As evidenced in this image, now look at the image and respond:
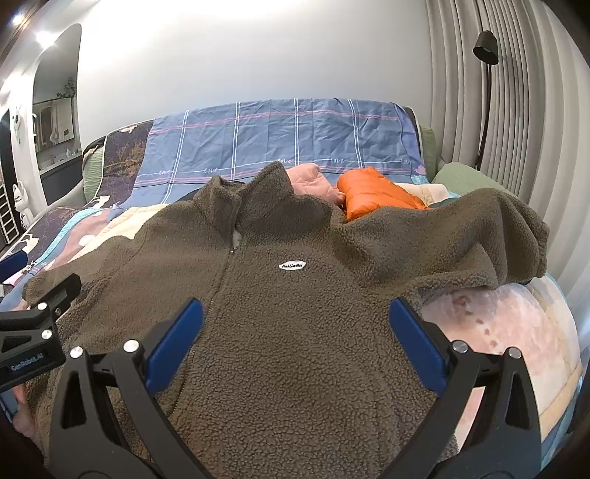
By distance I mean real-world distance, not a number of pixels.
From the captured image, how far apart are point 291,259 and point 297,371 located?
0.210 m

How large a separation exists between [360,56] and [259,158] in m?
0.946

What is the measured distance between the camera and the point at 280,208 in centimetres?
45.3

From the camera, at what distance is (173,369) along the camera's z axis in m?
0.073

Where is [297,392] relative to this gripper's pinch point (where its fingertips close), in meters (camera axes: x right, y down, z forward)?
(0.002, 0.115, 0.054)

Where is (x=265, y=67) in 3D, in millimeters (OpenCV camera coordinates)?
(-172, -1003, 1068)

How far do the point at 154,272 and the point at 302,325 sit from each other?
282 millimetres

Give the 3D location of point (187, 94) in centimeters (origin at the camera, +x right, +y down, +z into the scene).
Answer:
(-66.4, -89.0, 110.1)

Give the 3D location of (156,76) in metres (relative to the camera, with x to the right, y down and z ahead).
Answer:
(-0.922, -1.073, 1.019)

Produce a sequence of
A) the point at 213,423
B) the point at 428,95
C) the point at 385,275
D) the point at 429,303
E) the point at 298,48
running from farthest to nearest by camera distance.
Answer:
the point at 428,95
the point at 298,48
the point at 385,275
the point at 429,303
the point at 213,423

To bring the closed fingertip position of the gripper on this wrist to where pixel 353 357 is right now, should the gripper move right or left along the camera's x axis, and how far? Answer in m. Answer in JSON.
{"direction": "right", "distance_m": 0.063}

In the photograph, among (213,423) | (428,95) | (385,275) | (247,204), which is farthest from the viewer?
(428,95)

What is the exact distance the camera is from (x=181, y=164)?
1.052 metres

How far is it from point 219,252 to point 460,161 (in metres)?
1.455

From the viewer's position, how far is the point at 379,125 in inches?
43.75

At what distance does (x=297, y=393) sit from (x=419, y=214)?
0.349 meters

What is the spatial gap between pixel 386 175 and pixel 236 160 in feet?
2.534

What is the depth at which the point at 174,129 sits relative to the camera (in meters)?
1.076

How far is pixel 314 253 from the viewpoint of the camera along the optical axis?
39.7cm

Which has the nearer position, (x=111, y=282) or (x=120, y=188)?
(x=111, y=282)

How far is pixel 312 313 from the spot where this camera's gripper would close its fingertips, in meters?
0.166

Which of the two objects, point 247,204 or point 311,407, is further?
point 247,204

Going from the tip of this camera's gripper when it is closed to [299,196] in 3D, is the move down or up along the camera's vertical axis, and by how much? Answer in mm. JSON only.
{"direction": "up", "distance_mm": 119}

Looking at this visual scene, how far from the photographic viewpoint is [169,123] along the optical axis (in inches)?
42.45

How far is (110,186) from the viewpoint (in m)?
1.068

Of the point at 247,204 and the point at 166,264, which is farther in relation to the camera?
the point at 247,204

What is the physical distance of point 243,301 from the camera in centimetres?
30.9
